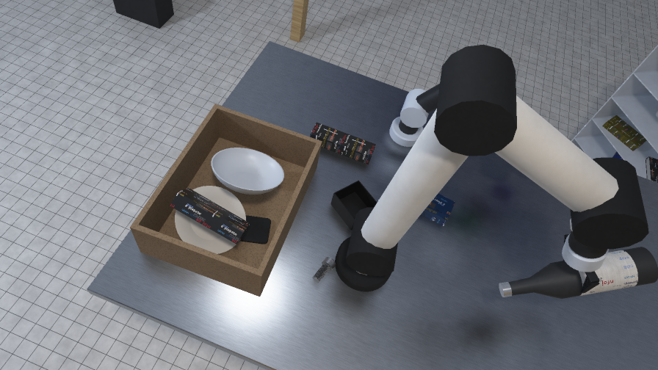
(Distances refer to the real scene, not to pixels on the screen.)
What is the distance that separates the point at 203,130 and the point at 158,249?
0.317 meters

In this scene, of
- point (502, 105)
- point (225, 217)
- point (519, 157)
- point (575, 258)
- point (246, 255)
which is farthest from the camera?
point (246, 255)

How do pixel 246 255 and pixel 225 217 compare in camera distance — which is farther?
pixel 246 255

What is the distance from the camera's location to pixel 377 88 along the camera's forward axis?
4.928 feet

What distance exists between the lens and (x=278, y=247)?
1064 millimetres

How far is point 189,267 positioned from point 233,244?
0.114m

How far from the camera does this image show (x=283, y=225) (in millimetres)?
1029

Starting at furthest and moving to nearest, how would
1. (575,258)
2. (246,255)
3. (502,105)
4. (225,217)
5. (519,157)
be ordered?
(246,255) → (225,217) → (575,258) → (519,157) → (502,105)

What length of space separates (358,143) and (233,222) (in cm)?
46.0

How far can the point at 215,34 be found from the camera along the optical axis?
262.4 cm

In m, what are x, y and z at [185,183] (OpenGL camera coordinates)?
(-0.363, 0.005, -1.160)

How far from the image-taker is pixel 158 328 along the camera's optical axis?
1.674 m

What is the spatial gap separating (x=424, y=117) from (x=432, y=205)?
0.246 metres

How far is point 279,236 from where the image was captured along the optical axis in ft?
3.323

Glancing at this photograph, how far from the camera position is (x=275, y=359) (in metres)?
0.980

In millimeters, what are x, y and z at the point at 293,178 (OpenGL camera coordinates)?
(-97, 19, -1248)

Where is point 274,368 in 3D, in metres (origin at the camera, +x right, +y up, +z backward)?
(-0.116, -0.388, -0.969)

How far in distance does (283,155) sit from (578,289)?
2.534 ft

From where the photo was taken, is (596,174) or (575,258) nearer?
(596,174)

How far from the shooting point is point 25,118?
6.913 feet

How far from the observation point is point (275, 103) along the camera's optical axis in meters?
1.397

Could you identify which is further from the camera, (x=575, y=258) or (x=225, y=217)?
(x=225, y=217)

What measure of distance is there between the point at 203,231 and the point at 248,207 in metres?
0.137
